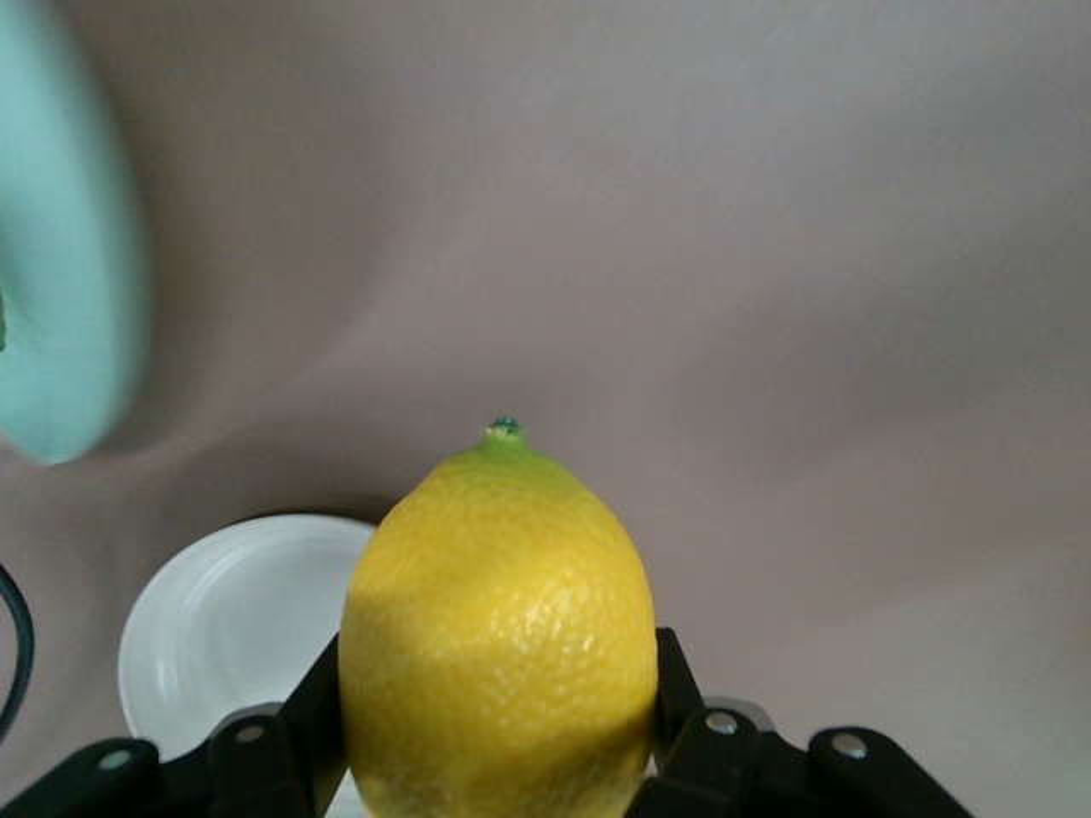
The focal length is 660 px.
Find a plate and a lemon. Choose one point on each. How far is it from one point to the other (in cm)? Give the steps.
Plate: at (236, 617), depth: about 33.4 cm
Lemon: at (498, 673), depth: about 11.6 cm
Offset in the image plane: about 16.2 cm
Depth offset = 33.4 - 11.6 = 21.8 cm
Distance = sqrt(offset in the image plane^2 + depth offset^2) = sqrt(16.2^2 + 21.8^2) = 27.2 cm
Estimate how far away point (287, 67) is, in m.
0.268
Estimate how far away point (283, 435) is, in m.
0.314
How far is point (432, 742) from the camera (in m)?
0.116
